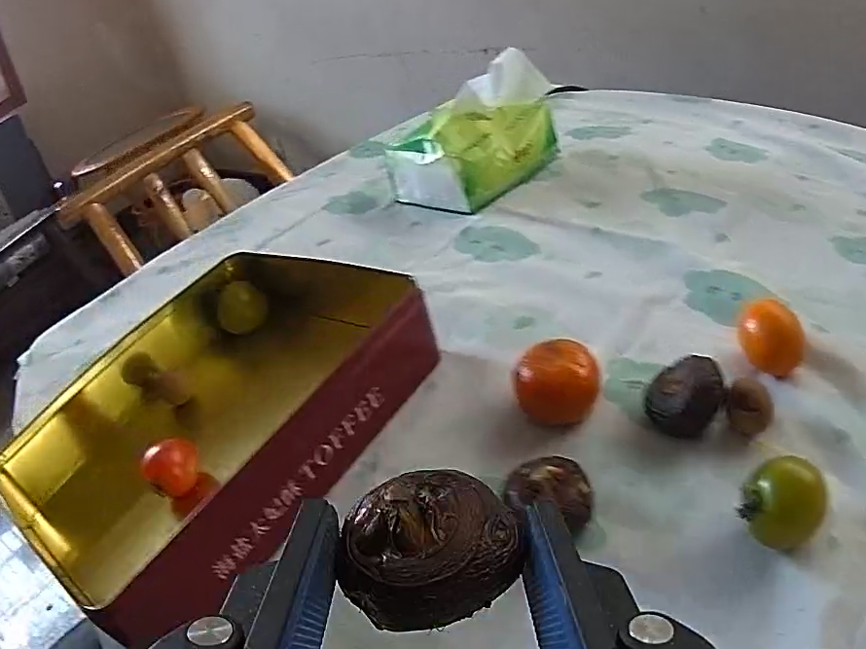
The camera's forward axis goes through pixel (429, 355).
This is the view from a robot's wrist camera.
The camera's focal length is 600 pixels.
1. Compute the position of the green tissue pack relative to the camera in cm. Axis convention: x forward, y right, z down.
(47.1, 4.9, -18.5)
